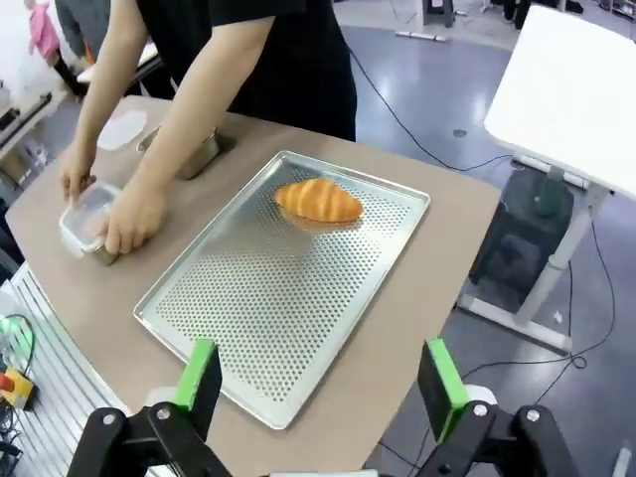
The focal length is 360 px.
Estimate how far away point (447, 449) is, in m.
0.074
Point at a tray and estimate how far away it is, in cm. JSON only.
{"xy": [258, 318], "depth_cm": 47.9}
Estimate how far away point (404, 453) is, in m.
1.097
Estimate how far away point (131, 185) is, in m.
0.544
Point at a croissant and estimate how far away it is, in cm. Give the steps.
Location: (318, 200)
Endpoints: (275, 200), (360, 200)
Apparent span = 360 - 275 = 85 px
Physical span: about 13.6 cm
Distance = focal length * physical span / apparent span = 360 * 13.6 / 85 = 57.6 cm
